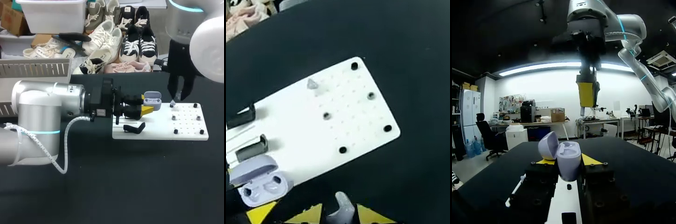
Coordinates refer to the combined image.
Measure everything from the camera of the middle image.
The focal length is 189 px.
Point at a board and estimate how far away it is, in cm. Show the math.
Pixel: (345, 121)
Opposite edges: (286, 88), (326, 172)
Apparent size = √((326 - 286)² + (172 - 88)²) = 93 px
Physical size ≈ 15.8 cm
Distance from the camera = focal length · physical size / apparent size = 189 · 15.8 / 93 = 32.1 cm
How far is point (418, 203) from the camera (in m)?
0.30
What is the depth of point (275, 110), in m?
0.31
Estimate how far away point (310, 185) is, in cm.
30.0
